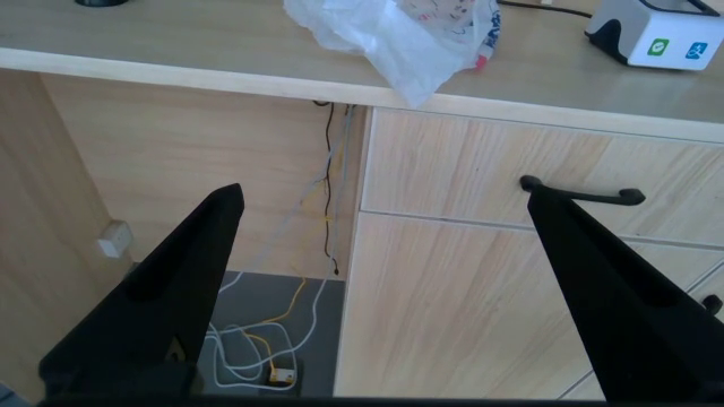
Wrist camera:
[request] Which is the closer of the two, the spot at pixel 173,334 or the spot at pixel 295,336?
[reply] Comparing how far the spot at pixel 173,334 and the spot at pixel 295,336 are from the camera, the nearer is the spot at pixel 173,334.
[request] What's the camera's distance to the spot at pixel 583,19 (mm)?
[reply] From the lens, the spot at pixel 583,19 is about 517 mm away.
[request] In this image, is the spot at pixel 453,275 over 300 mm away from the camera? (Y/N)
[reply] Y.
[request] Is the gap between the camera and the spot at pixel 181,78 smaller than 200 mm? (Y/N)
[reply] N.
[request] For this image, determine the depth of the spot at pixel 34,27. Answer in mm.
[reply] The spot at pixel 34,27 is at a depth of 375 mm.
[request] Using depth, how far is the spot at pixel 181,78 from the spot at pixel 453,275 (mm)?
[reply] The straight-line distance between the spot at pixel 181,78 and the spot at pixel 453,275 is 399 mm.
